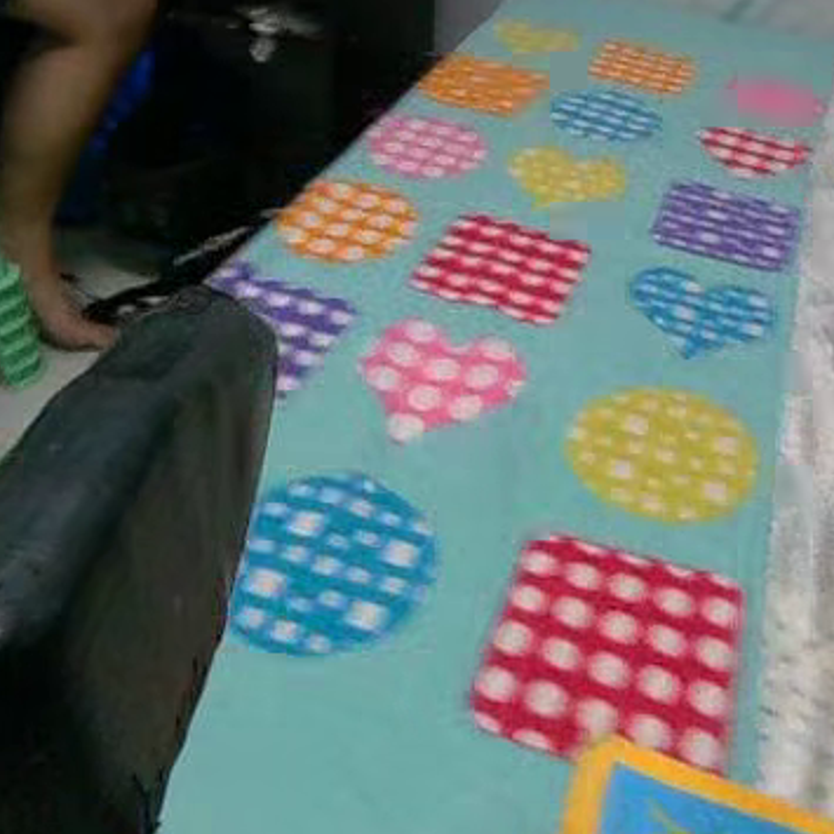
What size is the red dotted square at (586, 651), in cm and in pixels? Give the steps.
Real size: about 13.3 cm
Opposite edges: (494, 628), (733, 688)
Size in the image = sqrt((733 - 494)^2 + (688 - 628)^2) = 246 px
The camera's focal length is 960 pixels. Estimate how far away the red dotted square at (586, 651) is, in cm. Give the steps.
Distance from the camera = focal length * real size / size in the image = 960 * 13.3 / 246 = 51.9 cm
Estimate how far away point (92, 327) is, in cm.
126.7
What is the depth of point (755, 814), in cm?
46.0
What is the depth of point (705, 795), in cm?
46.4
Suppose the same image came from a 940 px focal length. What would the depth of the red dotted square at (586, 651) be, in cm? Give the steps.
Distance from the camera = focal length * real size / size in the image = 940 * 13.3 / 246 = 50.8 cm
